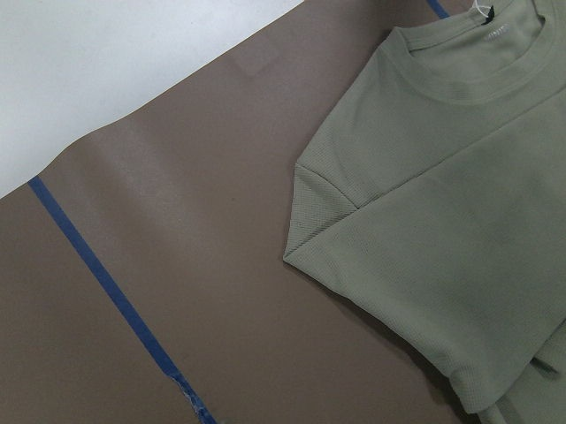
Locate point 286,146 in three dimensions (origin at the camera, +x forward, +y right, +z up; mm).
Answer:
(366, 3, 61)

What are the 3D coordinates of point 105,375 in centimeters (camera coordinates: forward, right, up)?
(31.5, -13.6, -12.4)

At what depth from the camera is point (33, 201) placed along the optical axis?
13.32 inches

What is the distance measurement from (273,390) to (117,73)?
0.39 metres

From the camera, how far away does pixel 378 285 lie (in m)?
0.34

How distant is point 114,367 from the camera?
0.32 meters

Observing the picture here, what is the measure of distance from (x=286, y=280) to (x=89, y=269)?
159mm

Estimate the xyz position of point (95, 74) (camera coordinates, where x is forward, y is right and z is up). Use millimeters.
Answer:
(481, -221, 164)

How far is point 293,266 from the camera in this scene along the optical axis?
1.124ft

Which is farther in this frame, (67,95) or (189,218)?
(67,95)

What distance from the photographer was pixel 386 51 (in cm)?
39.0

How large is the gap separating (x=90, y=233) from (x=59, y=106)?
21.5cm

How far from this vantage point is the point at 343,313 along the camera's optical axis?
0.34 meters

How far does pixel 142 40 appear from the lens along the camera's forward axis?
49.6 cm

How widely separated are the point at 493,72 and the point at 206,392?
15.30 inches

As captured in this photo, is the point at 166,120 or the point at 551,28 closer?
the point at 166,120

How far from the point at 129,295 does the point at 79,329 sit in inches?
1.77

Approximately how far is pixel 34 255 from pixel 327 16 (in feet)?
1.11

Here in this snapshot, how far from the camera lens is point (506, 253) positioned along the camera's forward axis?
358 millimetres

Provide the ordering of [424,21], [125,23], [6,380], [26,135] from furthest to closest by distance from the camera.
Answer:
[125,23], [26,135], [424,21], [6,380]

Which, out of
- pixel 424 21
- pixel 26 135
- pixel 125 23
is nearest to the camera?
pixel 424 21

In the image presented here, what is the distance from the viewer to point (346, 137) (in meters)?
0.37

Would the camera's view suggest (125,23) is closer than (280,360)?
No
